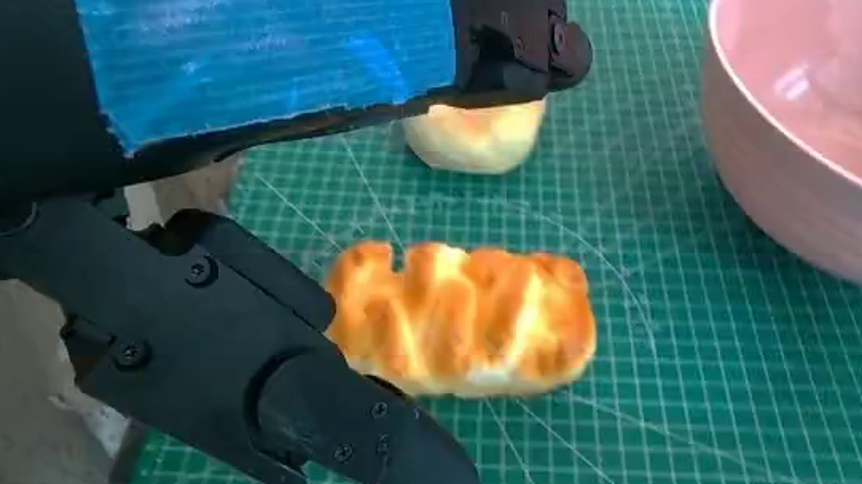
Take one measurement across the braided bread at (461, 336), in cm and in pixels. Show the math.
Real size ≈ 5.8 cm
Edge pixels: (460, 395), (463, 249)
Apparent size = sqrt((463 - 460)^2 + (395 - 249)^2) = 146 px
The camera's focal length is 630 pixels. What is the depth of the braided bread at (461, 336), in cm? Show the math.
Depth = focal length * real size / apparent size = 630 * 5.8 / 146 = 25.0 cm
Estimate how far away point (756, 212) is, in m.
0.27
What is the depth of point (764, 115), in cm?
23.2
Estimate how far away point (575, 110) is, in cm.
37.1
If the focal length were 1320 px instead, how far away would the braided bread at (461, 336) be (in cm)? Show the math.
Depth = focal length * real size / apparent size = 1320 * 5.8 / 146 = 52.4 cm
